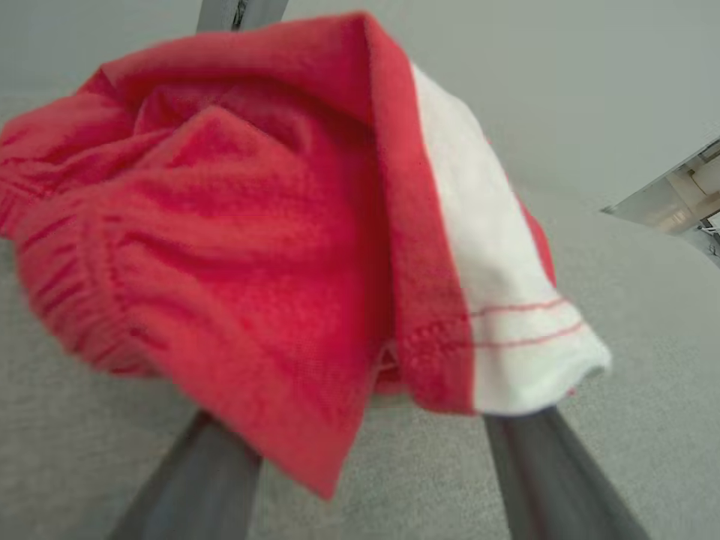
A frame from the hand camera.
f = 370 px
How far is the seat at [672, 376] from where the picture was taken?
A. 0.140m
B. 0.072m
C. 0.273m
Answer: C.
Along the viewing direction, how far away is the spot at pixel [630, 104]?
A. 0.647m
B. 1.384m
Answer: A.
depth of the spot at pixel [635, 499]
A. 0.106m
B. 0.176m
Answer: B.
How far is the spot at pixel [673, 109] from me, looking through this camera?
A. 0.147m
B. 1.477m
C. 0.684m
D. 0.317m
Answer: C.
Give the depth of the spot at pixel [611, 442] relative to the camera.
A. 0.190m
B. 0.342m
Answer: A.
Between the spot at pixel [82, 44] and the spot at pixel [613, 458], which is at greater depth?
A. the spot at pixel [613, 458]
B. the spot at pixel [82, 44]
Answer: B.
